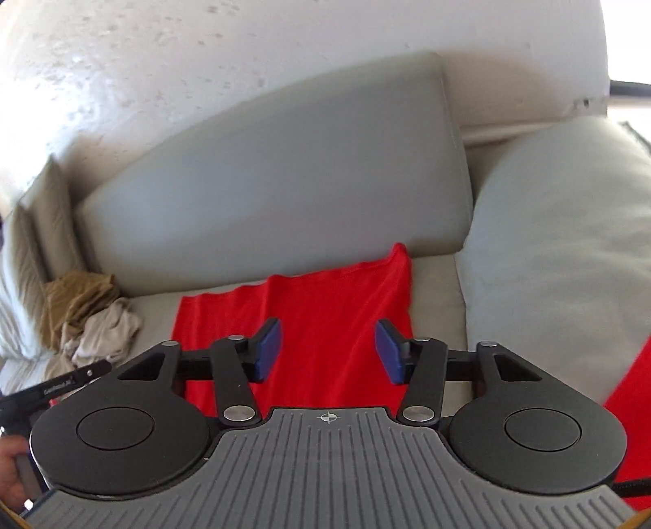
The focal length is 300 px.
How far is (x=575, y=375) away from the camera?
16.1 centimetres

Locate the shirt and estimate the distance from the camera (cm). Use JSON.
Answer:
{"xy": [325, 309], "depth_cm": 38.0}

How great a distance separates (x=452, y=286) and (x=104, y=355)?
603 millimetres

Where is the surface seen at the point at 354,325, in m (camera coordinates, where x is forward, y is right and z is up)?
(0.343, 0.025, -0.079)

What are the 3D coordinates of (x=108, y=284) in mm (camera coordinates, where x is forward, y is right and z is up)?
(597, -558, -67)

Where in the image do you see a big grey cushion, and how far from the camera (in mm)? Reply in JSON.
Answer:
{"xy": [561, 252], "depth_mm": 227}

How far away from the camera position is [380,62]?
0.379m

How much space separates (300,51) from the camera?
39.1cm

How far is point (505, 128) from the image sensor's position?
1.349 feet

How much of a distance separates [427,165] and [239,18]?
37.5 cm

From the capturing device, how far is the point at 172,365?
0.074 m

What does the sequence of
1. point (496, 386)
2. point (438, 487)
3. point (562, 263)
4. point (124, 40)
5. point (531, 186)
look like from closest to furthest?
point (438, 487) < point (496, 386) < point (562, 263) < point (531, 186) < point (124, 40)

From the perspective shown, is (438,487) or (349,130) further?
(349,130)

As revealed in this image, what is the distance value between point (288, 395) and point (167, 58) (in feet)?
1.916

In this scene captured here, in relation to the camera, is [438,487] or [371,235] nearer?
[438,487]

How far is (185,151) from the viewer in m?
0.430

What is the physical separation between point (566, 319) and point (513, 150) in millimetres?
273

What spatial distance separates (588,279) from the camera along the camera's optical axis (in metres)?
0.193

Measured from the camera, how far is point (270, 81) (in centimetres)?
43.4
